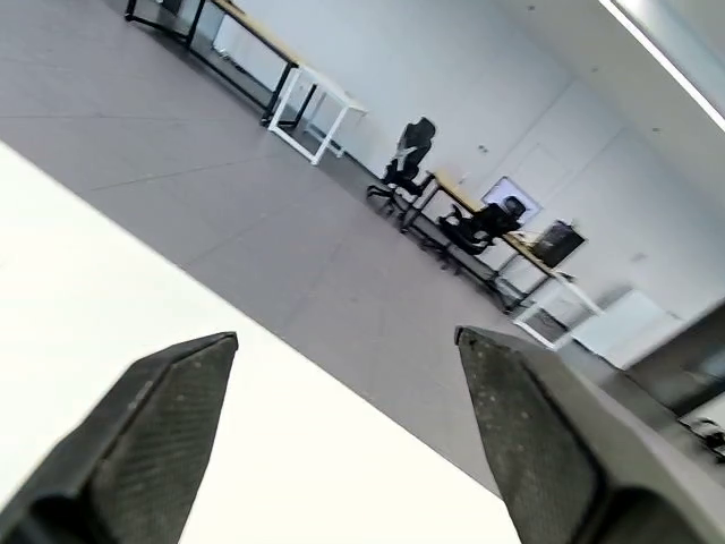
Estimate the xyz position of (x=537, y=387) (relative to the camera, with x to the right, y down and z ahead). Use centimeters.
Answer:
(3.4, 1.5, 6.4)

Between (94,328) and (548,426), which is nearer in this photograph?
(548,426)

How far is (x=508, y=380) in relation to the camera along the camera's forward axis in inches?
2.89

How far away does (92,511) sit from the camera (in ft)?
0.16

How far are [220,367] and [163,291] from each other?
0.25m

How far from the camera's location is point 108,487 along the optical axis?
5.2 centimetres

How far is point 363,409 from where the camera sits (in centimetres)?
33.7

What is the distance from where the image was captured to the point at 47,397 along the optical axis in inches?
7.87

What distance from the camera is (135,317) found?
0.878ft

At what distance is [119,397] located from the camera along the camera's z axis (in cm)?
6.3

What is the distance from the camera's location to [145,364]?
0.07 meters

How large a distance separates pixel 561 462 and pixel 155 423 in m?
0.07

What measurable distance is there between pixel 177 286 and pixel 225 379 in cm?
25.3

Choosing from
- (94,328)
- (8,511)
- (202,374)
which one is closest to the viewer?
(8,511)

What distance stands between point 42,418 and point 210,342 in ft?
0.60

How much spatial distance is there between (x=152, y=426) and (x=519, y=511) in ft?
0.24

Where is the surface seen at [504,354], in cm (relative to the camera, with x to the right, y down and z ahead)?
(3.2, 1.1, 7.4)

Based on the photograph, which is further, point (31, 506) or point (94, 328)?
point (94, 328)

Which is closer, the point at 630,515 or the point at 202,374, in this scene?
the point at 630,515

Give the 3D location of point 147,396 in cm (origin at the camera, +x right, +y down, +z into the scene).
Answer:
(-3.8, 1.7, 6.3)

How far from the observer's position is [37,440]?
18.4 cm

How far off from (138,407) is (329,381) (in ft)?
0.93

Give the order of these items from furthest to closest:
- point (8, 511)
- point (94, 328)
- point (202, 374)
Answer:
point (94, 328), point (202, 374), point (8, 511)
